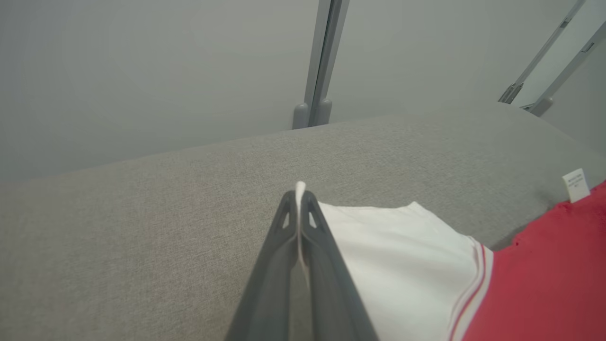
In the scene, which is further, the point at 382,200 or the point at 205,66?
the point at 205,66

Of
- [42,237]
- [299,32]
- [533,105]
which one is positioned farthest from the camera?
[533,105]

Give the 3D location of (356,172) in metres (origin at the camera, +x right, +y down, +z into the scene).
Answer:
(0.058, -0.010, 0.252)

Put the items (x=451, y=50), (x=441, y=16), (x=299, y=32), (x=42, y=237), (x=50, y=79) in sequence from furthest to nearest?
(x=451, y=50) > (x=441, y=16) > (x=299, y=32) > (x=50, y=79) > (x=42, y=237)

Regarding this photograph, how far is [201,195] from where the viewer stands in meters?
0.209

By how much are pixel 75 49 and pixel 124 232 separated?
1.114 feet

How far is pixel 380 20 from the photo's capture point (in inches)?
20.47

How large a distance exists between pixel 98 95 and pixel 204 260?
400mm

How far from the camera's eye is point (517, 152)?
32.6 cm

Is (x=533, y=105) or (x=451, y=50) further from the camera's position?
(x=533, y=105)

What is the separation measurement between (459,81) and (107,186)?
1005 mm

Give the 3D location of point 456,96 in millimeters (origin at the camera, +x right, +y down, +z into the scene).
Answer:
(575, -317, 855)

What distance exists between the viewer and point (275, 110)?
56.8 centimetres

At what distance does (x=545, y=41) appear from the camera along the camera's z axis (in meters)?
0.818

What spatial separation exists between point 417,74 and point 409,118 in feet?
1.411

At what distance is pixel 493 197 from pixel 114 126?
601 millimetres

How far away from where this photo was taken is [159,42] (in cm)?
36.7

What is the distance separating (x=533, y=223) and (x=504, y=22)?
2.613 ft

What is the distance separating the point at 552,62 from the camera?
2.702 ft

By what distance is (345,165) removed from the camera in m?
0.258

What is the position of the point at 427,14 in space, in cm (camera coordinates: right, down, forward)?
(30.9, -41.2, 55.7)

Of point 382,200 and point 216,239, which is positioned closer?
point 216,239

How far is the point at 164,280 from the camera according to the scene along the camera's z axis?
15.5 centimetres
